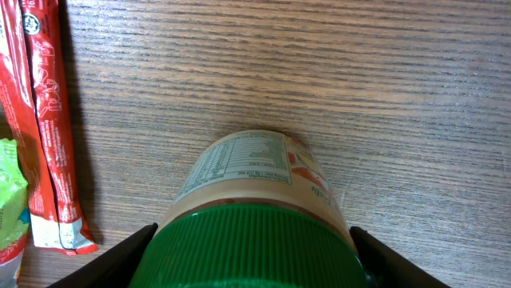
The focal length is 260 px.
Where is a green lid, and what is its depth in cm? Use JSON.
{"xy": [236, 245], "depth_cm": 5.2}
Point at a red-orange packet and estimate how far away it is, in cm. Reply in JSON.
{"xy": [73, 242], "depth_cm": 14.2}
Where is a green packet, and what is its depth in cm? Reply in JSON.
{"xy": [13, 182], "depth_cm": 12.5}
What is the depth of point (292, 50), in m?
0.110
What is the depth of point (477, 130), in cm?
11.8
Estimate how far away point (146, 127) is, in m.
0.126
